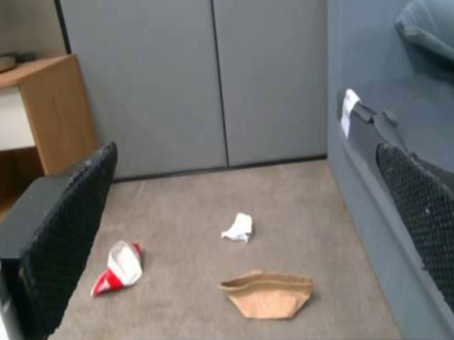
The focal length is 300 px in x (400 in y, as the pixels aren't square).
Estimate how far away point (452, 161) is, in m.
0.444
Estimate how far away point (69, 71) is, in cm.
109.3
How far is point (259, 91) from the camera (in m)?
1.181
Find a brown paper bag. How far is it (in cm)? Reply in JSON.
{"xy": [263, 295], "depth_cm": 71.6}
